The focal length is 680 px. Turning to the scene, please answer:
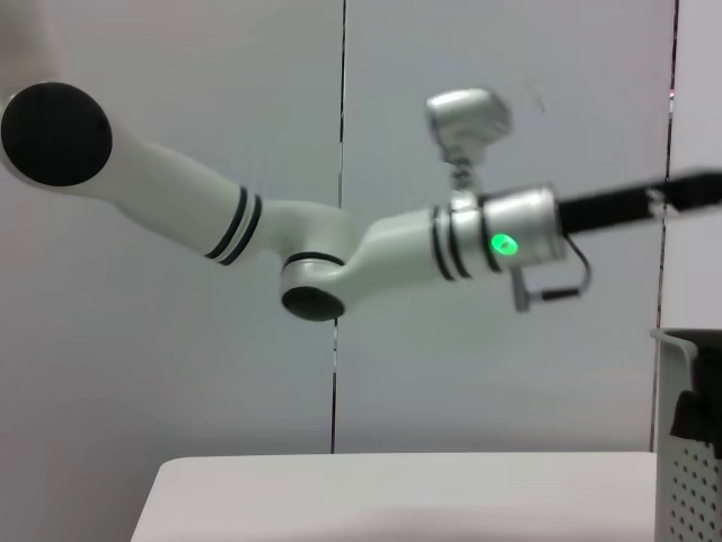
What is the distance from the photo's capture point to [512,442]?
0.875 metres

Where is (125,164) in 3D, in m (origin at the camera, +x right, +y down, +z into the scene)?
(-0.158, -0.071, 0.447)

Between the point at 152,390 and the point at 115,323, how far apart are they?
9.0 cm

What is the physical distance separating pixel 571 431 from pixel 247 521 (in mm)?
445

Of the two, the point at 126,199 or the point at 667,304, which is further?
the point at 667,304

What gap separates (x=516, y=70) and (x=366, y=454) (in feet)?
1.620

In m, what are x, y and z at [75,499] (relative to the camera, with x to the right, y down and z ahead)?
(-0.346, 0.267, 0.813)

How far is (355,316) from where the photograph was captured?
2.757 ft

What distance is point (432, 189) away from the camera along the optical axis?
825 mm

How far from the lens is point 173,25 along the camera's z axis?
76.9 centimetres

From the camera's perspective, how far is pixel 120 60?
766mm

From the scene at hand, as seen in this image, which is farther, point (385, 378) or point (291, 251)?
point (385, 378)

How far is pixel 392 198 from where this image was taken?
2.696 feet

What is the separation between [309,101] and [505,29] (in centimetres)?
24.9

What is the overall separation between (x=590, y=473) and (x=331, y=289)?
45.7 cm

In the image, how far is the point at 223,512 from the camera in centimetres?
64.9

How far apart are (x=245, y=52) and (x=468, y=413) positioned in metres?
0.512

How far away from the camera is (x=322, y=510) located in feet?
2.186

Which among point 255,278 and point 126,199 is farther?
point 255,278

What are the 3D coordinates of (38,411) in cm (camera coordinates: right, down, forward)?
(-38.1, 16.0, 79.9)

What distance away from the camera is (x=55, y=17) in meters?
0.752
